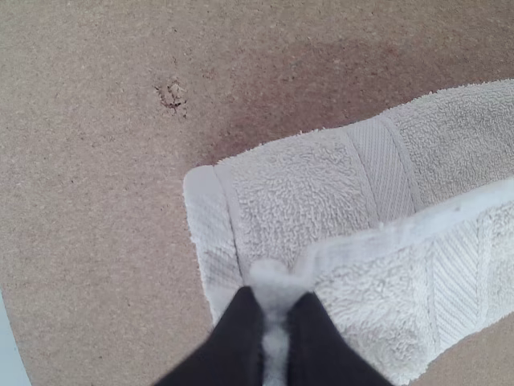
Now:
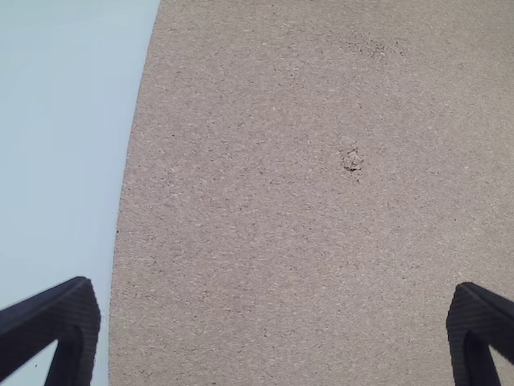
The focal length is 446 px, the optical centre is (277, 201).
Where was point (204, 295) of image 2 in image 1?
[64, 274]
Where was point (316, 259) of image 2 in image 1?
[157, 216]
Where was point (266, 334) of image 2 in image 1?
[129, 304]
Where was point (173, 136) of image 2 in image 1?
[7, 129]
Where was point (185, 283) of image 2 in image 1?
[47, 265]
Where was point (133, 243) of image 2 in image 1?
[2, 237]
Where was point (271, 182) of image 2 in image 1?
[92, 146]
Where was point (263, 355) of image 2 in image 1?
[134, 326]
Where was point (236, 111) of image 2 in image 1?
[51, 83]
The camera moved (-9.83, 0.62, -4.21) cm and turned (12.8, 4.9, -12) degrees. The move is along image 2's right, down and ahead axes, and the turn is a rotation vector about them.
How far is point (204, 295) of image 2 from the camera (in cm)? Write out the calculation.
Match in image 1: (64, 274)
Lens distortion: too large to triangulate
Depth ≈ 22.3 cm
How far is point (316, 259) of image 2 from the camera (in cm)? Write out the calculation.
Match in image 1: (157, 216)
Lens distortion: small
With the camera's turn undone = (157, 216) rotated by (-12.8, -4.9, 12) degrees = (100, 288)
Parallax in x = 100 − 316 = -216 px
Pixels from centre = 100 − 277 = -177 px
Depth = (focal length × move right − pixels from centre × move ahead) / parallax = (446 × (-9.83) − (-177) × (-4.21)) / (-216) = (-4384.18 − 745.17) / (-216) = -5129.35 / (-216) = 23.7 cm
